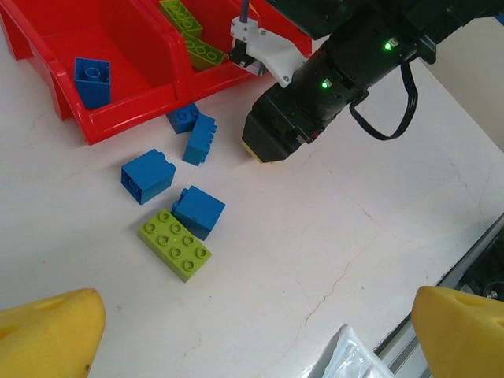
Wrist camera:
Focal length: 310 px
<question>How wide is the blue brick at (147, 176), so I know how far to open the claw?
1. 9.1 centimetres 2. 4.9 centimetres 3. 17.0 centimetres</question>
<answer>2</answer>
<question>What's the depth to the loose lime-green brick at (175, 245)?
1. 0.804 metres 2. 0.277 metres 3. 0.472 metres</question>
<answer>2</answer>
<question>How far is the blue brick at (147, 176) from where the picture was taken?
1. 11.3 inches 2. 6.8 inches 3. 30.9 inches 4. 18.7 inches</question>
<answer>1</answer>
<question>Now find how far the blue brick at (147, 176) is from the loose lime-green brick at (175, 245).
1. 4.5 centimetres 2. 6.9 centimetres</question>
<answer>2</answer>
